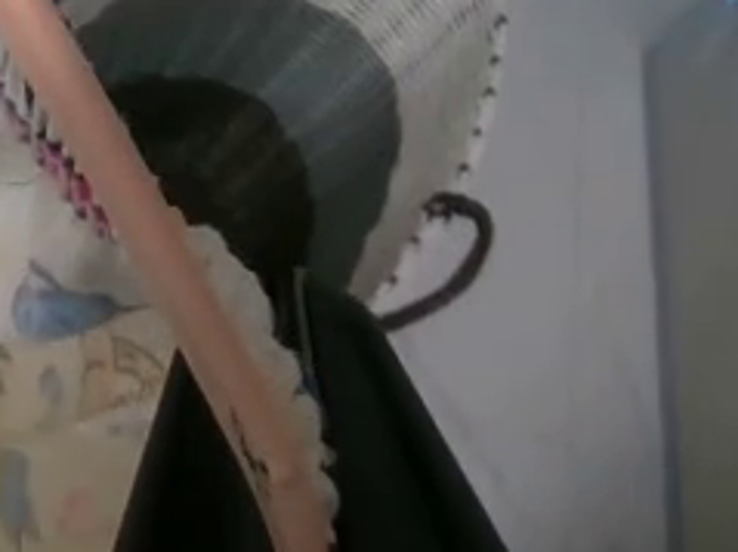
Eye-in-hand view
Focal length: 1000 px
How far does the spot at pixel (x=563, y=510) lie from the point of view of this shot in meters? Answer in JSON. -> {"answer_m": 1.26}
How far does the spot at pixel (x=526, y=513) lie from the point of view of this shot in meters? Answer in JSON. -> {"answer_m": 1.23}
How far does the spot at pixel (x=560, y=50) lie from the point of view of this shot in meters? Answer in JSON. -> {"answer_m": 1.46}
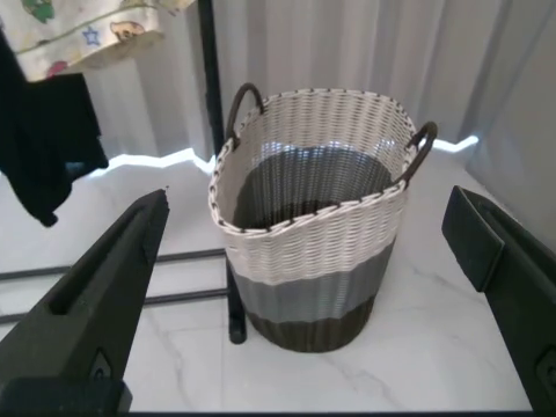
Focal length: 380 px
How far does the spot at pixel (x=548, y=236) lie from the point of view of this shot in meters? Answer in JSON. -> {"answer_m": 1.09}
How far does the spot at pixel (x=264, y=38) lie from the point of view of this shot in meters? Answer in JSON. -> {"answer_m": 1.27}
How far does the spot at pixel (x=461, y=300) lie from the point of view of this shot in meters? Answer in JSON. -> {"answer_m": 0.94}
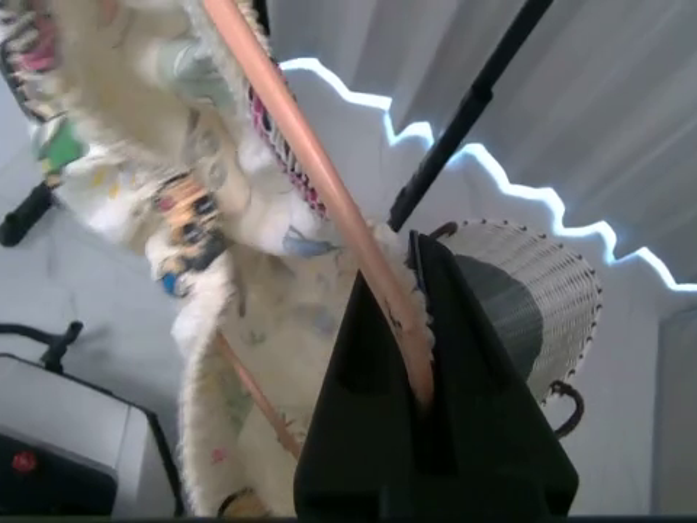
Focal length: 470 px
How far does the spot at pixel (x=439, y=80) lie from the point of view of this shot in meters? Answer in JSON. -> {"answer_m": 1.27}
How far does the spot at pixel (x=507, y=320) lie from the point of view of this shot in meters? Answer in JSON. -> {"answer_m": 1.00}
How far does the spot at pixel (x=633, y=442) lie from the point of view of this shot in meters? Answer in JSON. -> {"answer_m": 1.19}
